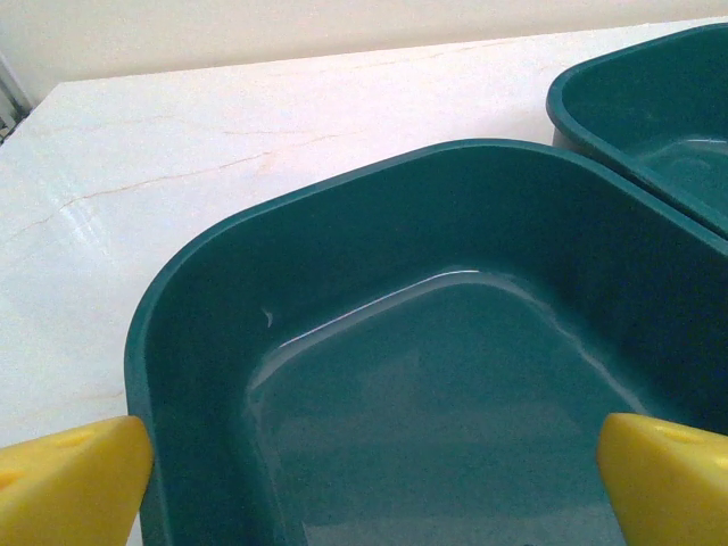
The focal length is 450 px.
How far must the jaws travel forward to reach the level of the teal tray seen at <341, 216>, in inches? 3.5 inches
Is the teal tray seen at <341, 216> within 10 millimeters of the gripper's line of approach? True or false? False
